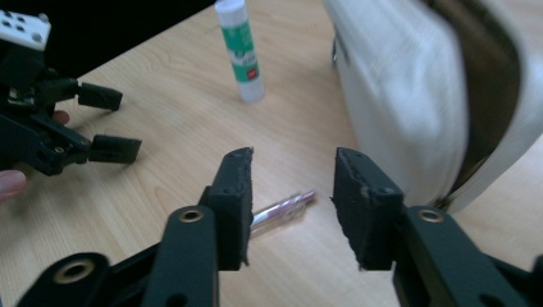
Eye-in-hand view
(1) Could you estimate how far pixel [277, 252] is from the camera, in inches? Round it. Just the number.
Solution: 7
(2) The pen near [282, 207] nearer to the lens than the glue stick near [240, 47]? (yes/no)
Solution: Yes
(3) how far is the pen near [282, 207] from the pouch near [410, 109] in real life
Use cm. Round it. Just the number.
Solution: 11
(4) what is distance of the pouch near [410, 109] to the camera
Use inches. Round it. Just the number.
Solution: 5
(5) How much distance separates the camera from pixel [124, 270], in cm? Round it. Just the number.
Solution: 6
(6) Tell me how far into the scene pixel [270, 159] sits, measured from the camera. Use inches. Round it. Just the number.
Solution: 9
